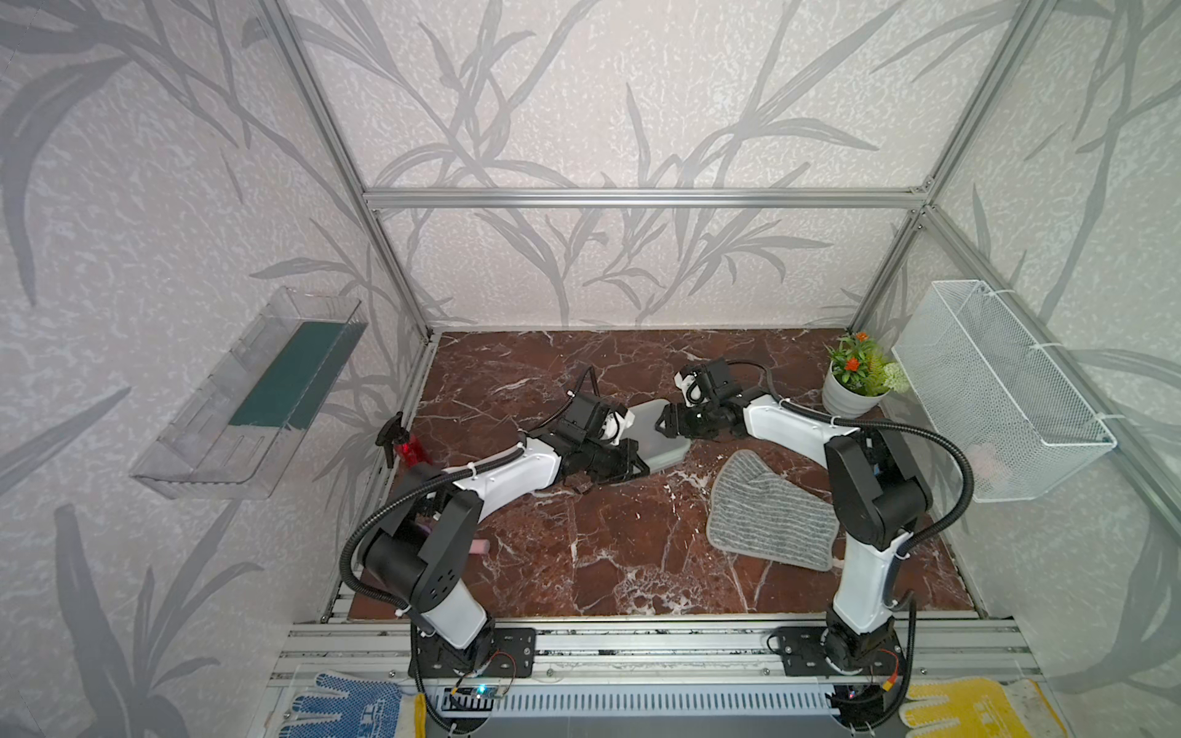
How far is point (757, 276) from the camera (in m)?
1.15
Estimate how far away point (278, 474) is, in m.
0.60
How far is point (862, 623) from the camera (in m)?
0.62
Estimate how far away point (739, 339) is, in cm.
121.2
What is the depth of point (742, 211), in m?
1.01
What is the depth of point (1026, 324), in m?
0.73
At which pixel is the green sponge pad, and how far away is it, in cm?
(295, 386), 64.1 cm
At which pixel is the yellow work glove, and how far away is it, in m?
(976, 708), 0.698 m
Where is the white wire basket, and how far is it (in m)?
(1020, 427), 0.624 m
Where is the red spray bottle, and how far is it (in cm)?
(394, 438), 85.7 cm
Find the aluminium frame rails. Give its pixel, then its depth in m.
(339, 662), 0.750 m
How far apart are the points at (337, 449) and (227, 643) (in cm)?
34.8
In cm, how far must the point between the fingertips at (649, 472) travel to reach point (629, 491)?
10.1
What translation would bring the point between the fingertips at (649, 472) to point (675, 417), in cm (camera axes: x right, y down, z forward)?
5.1, -10.3, 0.3
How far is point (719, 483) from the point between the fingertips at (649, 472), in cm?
17.7
